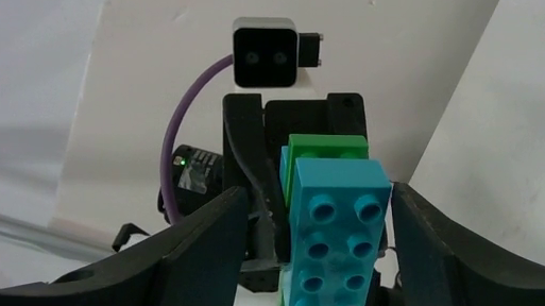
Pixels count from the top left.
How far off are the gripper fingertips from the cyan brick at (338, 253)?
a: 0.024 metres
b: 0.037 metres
a
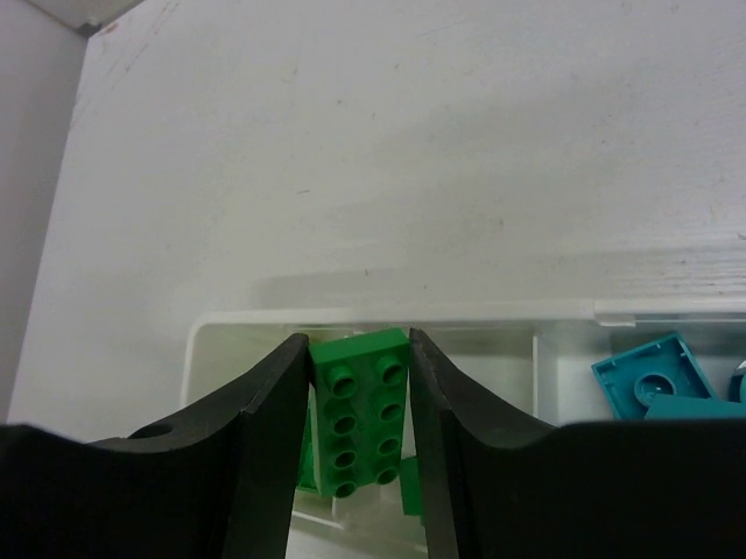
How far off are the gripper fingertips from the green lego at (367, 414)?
0.024 metres.
